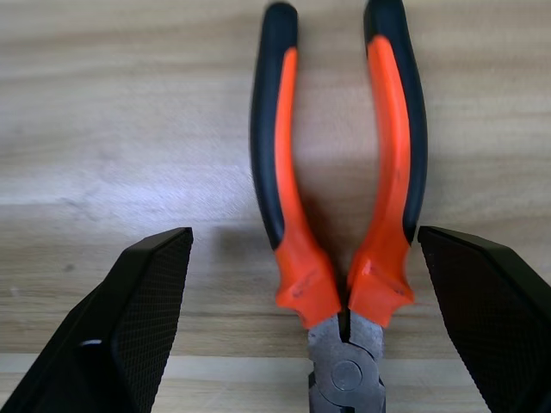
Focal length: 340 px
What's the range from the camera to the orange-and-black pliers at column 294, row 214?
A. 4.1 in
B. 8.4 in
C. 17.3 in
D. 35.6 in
A
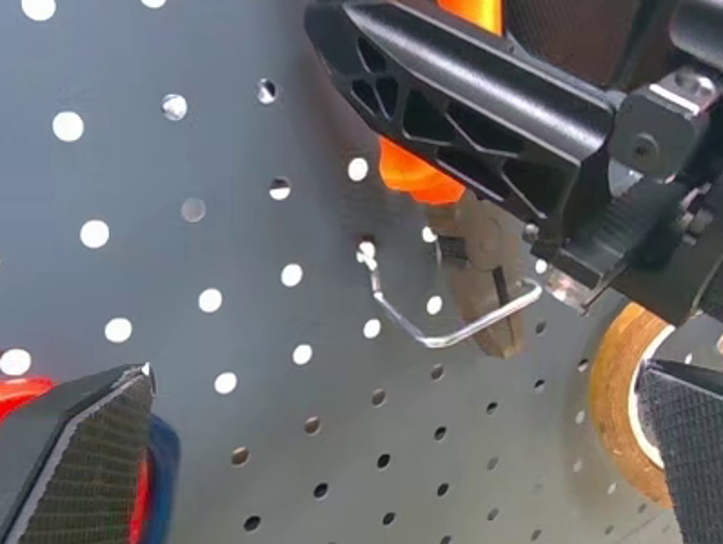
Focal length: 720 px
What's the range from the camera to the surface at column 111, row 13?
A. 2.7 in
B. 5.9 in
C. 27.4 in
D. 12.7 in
B
